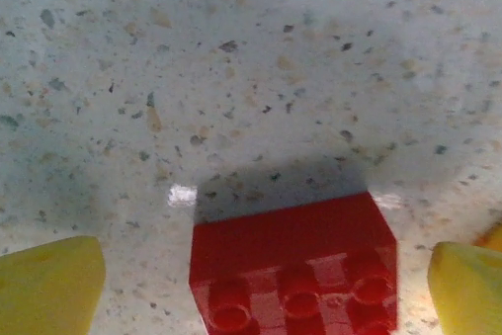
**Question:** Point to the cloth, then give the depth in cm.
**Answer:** no cloth in this image

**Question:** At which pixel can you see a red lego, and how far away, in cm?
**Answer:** (294, 273), 9 centimeters

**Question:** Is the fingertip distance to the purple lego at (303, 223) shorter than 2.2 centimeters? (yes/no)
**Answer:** not in this picture

